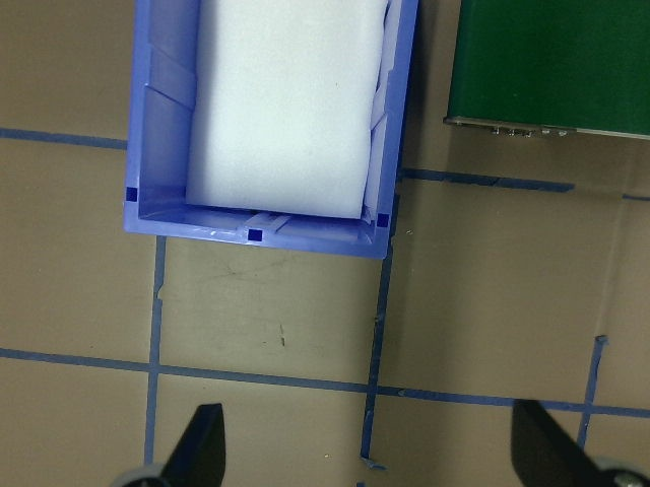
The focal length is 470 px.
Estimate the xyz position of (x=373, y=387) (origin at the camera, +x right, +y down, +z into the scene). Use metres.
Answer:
(0.049, 0.158, 0.519)

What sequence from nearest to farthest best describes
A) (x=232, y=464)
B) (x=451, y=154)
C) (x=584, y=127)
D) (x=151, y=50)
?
(x=151, y=50) < (x=584, y=127) < (x=451, y=154) < (x=232, y=464)

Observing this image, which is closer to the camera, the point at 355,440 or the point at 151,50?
the point at 151,50

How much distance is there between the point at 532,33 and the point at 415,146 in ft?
0.468

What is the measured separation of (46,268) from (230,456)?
29.0 cm

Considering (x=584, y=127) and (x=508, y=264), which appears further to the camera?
(x=508, y=264)

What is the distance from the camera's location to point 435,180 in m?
0.488

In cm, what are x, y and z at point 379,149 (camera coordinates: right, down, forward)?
(4.1, -7.8, 38.6)

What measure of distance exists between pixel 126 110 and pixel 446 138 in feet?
1.084

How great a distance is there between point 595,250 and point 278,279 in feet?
1.106

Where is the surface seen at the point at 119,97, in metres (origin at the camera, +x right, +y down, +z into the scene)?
(-0.215, -0.150, 0.482)

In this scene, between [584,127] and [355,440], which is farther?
[355,440]

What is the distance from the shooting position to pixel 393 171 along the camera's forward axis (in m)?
0.354

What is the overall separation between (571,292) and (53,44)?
23.53 inches

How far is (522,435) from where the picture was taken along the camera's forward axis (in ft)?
0.436

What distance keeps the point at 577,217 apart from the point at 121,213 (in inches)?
18.90

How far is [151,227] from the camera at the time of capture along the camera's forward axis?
36.0 cm

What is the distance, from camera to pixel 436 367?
0.516m

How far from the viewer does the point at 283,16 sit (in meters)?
0.441

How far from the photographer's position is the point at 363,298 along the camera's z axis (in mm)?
507

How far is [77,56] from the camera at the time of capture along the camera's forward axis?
47.8cm

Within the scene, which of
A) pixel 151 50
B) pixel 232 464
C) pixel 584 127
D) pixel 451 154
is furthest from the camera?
pixel 232 464

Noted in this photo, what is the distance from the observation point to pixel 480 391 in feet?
1.702
